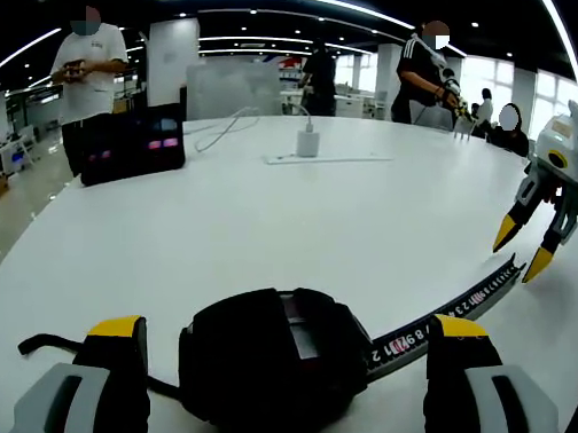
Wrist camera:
Q: what is distance of point (168, 343) to the camera
A: ~14.3 centimetres
Q: How far is point (306, 47) located from point (385, 207)?
A: ~646.2 centimetres
Q: Point (171, 329) is less than 20 centimetres from camera, true? Answer yes or no.
A: Yes
Q: What depth does the camera see point (341, 205) at?
A: ~33.4 centimetres
